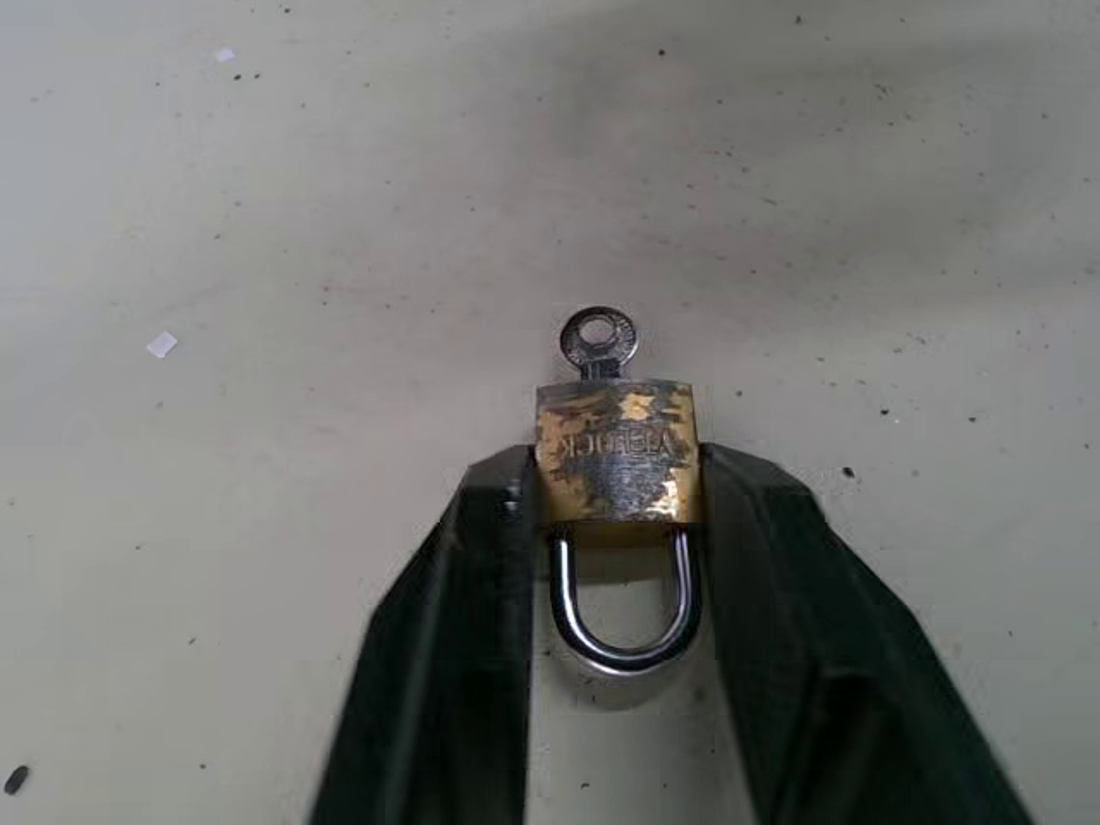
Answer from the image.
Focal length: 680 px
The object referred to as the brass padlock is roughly 52mm long.
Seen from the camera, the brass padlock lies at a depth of 91mm.
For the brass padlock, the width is 21mm.
